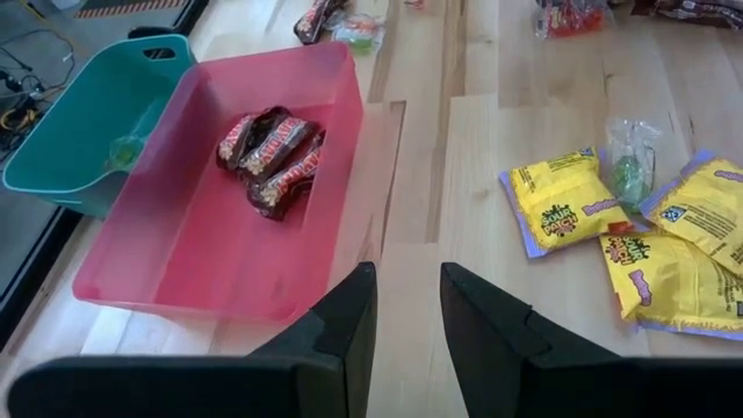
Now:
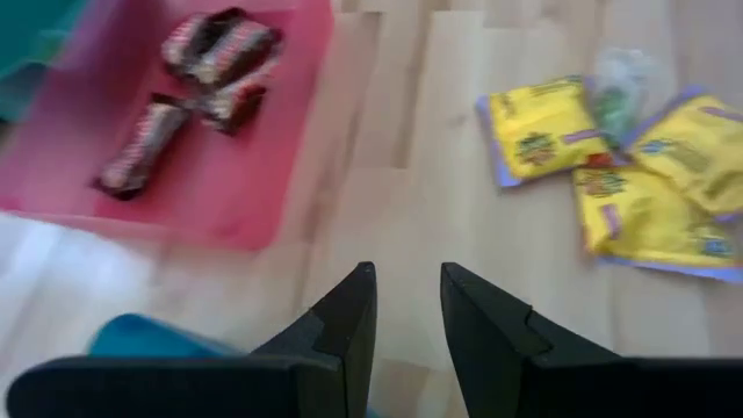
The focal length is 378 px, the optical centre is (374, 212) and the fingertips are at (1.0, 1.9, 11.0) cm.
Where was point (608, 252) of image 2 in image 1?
[643, 318]
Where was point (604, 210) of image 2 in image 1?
[632, 277]
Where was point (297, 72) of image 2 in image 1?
[335, 160]
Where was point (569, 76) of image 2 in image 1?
[582, 150]
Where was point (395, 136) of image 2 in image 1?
[425, 213]
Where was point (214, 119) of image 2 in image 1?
[264, 207]
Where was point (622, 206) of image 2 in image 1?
[649, 271]
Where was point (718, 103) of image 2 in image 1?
[733, 167]
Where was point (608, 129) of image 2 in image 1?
[626, 198]
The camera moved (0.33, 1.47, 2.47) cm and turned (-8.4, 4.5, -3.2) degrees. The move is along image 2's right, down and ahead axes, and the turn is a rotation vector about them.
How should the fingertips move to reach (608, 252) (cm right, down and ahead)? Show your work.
Match in image 1: (643, 318)
Lens distortion: small, but the point shifts too little to triangulate reliably
Depth by eye ~ 22.0 cm
Right of the camera ~ 13.8 cm
Down from the camera ~ 2.3 cm
From the fingertips = (right, down, depth) - fingertips = (13.8, 2.3, 22.0) - (1.0, 1.9, 11.0) = (12.8, 0.4, 11.0) cm
Between the fingers? no
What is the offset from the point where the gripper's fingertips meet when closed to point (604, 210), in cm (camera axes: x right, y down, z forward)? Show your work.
Match in image 1: (632, 277)
Lens distortion: small
Corrected for the turn = (632, 277) rotated by (8.4, -4.5, 3.2) degrees = (585, 232)
Parallax in y = 232 - 210 = 22 px
Pixels from centre = 232 - 212 = 20 px
Depth = (focal length * move down - pixels from centre * move ahead) / parallax = (378 * 1.47 - 20 * 2.47) / 22 = (555.66 - 49.4) / 22 = 506.26 / 22 = 23.0 cm
Right of the camera = (x - centre x) * depth / focal length = (604 - 374) * 23.0 / 378 = 14.0 cm
Down from the camera = (y - centre y) * depth / focal length = (210 - 212) * 23.0 / 378 = -0.1 cm
From the fingertips = (right, down, depth) - fingertips = (14.0, -0.1, 23.0) - (1.0, 1.9, 11.0) = (13.0, -2.0, 12.0) cm
Between the fingers? no
